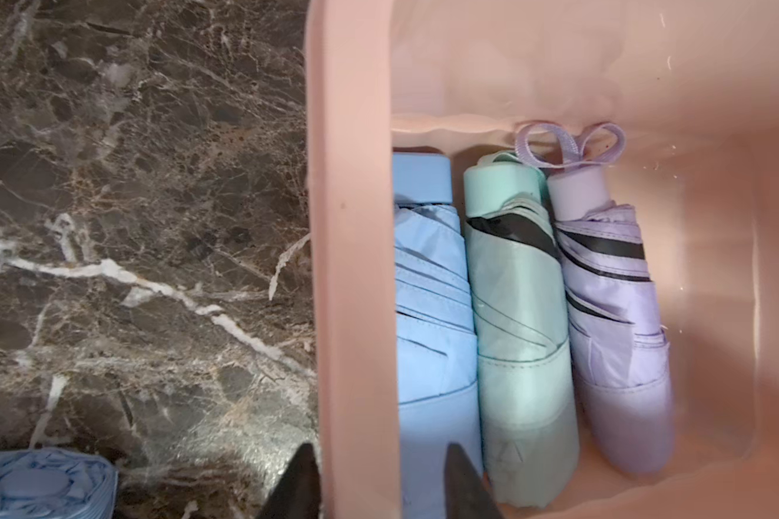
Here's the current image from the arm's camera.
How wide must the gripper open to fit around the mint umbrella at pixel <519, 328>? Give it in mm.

46

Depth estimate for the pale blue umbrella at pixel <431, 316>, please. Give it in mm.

176

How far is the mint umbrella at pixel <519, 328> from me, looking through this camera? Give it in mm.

183

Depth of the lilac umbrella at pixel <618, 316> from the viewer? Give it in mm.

197

